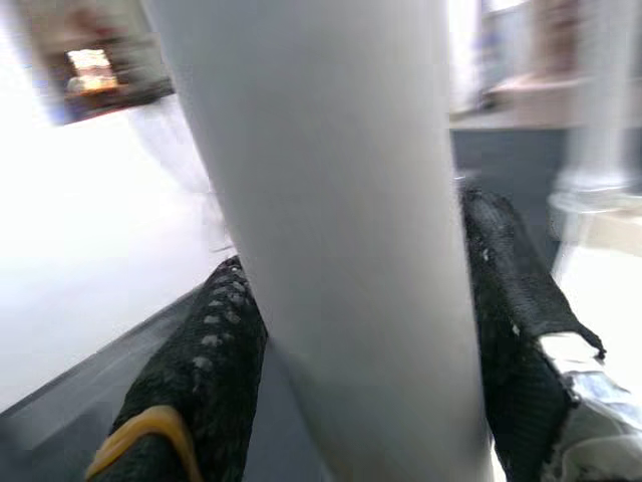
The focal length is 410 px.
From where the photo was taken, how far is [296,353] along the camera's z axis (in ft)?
0.200

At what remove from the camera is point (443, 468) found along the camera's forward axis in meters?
0.064

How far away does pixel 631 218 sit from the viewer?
0.306 meters

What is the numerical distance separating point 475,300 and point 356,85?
38mm

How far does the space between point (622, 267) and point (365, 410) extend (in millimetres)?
295

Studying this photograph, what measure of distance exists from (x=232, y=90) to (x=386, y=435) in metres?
0.055

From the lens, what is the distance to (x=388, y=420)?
0.198 ft

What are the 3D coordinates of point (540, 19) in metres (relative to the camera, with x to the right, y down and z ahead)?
(0.473, -0.461, 0.870)

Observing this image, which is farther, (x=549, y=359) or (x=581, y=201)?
(x=581, y=201)

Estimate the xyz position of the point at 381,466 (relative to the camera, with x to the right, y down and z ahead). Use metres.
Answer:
(0.010, 0.037, 0.064)

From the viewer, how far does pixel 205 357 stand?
6.2 centimetres

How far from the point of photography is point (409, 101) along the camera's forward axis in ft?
0.180

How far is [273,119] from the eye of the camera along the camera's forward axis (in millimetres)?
53

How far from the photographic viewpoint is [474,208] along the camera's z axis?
70 millimetres

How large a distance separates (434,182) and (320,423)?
0.140 feet

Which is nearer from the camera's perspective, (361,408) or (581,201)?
(361,408)

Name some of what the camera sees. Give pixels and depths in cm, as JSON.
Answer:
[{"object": "leg", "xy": [331, 251], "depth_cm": 5.3}]
